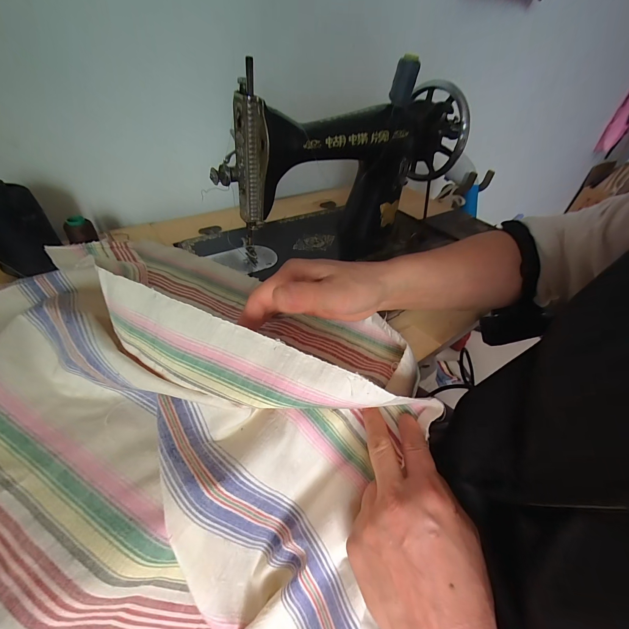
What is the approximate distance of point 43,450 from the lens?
22.5 centimetres

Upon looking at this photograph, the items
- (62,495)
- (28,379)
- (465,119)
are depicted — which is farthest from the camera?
(465,119)

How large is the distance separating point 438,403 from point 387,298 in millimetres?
101

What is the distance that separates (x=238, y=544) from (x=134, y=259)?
0.328 metres

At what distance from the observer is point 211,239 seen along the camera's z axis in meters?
0.475

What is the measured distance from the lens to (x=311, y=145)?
371 mm

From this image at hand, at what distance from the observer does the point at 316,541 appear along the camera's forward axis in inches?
9.19

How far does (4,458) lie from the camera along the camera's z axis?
219mm

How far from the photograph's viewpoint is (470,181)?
2.456 feet

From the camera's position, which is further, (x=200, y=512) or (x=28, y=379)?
(x=28, y=379)

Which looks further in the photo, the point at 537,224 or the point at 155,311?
the point at 537,224

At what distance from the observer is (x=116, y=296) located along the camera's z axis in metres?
0.225

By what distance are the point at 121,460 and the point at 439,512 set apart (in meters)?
0.226

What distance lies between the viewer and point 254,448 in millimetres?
220

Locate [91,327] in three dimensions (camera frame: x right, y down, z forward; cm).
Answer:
(-18.5, 1.1, 25.2)

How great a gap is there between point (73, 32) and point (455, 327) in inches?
23.88

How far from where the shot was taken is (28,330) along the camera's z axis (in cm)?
26.4

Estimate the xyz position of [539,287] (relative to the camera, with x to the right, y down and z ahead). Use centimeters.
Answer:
(23.7, -2.9, 32.0)

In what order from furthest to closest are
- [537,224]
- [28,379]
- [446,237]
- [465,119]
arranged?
[446,237] → [465,119] → [537,224] → [28,379]

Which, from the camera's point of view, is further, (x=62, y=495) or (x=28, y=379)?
(x=28, y=379)

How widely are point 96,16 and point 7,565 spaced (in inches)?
21.37

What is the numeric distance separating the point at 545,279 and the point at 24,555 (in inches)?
18.49

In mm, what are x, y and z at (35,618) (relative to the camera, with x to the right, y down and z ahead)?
(-149, 163, 162)
